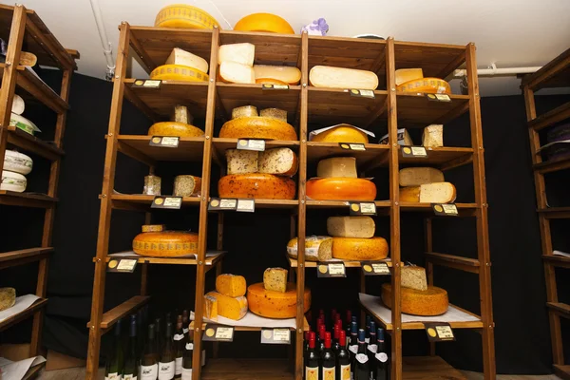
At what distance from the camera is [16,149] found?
2078mm

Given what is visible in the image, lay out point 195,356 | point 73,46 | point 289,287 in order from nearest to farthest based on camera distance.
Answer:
point 195,356, point 289,287, point 73,46

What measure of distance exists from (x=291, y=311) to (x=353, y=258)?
18.6 inches

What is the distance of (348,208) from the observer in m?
1.92

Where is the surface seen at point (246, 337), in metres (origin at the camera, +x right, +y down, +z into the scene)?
(-0.29, 1.11, 2.14)

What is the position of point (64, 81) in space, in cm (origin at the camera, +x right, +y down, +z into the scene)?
(-170, -84, 220)

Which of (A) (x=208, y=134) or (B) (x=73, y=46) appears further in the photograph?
(B) (x=73, y=46)

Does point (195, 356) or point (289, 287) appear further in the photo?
point (289, 287)

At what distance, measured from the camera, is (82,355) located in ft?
6.79

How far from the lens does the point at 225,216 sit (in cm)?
221

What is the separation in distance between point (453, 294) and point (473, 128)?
4.36 ft

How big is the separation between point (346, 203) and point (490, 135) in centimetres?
171

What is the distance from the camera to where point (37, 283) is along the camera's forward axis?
2055 millimetres

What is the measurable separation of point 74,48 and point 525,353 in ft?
13.7

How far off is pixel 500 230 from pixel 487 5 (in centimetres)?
166

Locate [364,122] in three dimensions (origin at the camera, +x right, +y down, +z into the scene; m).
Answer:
(0.62, -0.53, 2.23)

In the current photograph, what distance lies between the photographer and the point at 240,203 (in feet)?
5.20

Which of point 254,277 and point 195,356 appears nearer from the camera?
point 195,356

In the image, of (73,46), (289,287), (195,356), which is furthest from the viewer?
(73,46)

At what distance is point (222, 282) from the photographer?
68.3 inches

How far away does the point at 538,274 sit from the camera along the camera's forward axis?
226 cm

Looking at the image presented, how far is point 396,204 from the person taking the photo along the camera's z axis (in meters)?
1.67

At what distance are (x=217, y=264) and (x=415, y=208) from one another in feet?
4.69
